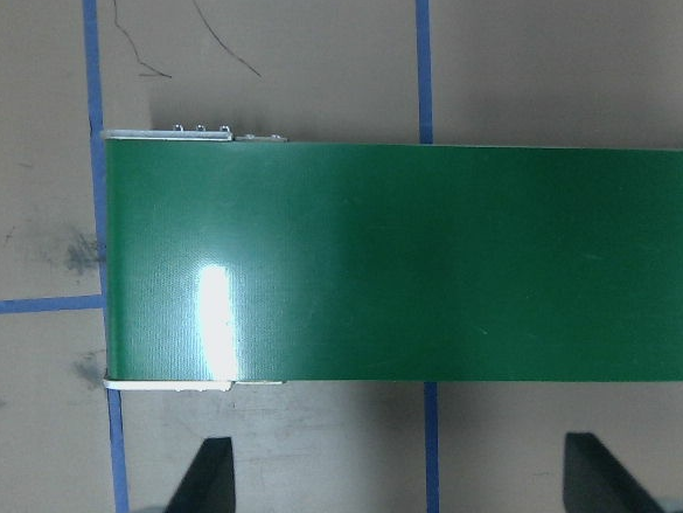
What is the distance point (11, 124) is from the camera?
40.1cm

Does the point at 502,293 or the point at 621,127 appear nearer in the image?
the point at 502,293

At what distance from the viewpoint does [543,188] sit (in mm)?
348

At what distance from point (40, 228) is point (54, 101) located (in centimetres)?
9.5

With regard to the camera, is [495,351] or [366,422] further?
[366,422]

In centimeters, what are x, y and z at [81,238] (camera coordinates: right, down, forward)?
(-19.5, -1.3, 40.8)

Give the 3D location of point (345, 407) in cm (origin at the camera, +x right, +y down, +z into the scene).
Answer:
(0.3, 11.7, 42.1)

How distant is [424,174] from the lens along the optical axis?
34.5 centimetres

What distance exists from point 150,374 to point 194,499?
0.809 ft

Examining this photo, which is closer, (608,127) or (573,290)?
(573,290)

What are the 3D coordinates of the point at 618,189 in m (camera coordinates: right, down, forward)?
(0.182, -0.044, 0.350)

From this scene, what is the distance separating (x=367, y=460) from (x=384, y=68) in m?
0.302

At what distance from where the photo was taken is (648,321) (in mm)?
356

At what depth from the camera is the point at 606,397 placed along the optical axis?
0.424m

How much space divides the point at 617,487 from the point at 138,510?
40.6 centimetres

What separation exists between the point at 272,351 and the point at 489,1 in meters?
0.299

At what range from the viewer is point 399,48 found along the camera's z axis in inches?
15.75

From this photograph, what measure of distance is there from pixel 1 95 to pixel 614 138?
0.460m

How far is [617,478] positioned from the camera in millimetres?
119

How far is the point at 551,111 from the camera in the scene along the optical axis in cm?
40.6

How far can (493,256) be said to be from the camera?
35.0 centimetres
